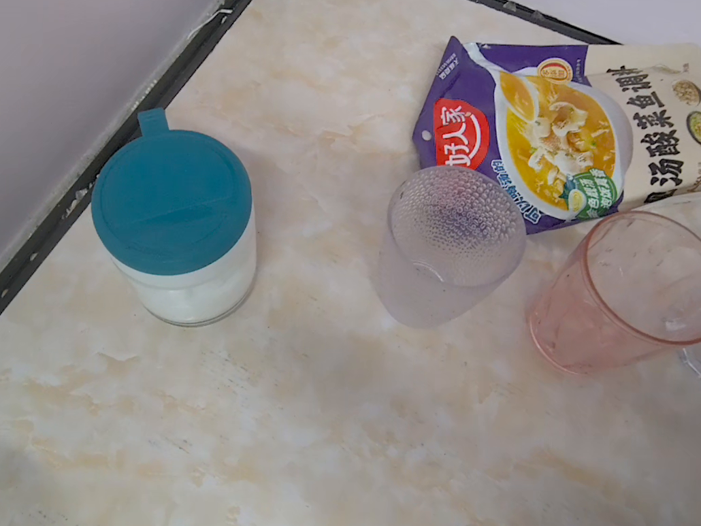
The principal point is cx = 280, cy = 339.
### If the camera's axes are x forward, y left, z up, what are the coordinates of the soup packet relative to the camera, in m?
(0.346, -0.233, 0.137)

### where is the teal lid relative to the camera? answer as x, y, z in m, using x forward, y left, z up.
(0.240, 0.063, 0.060)

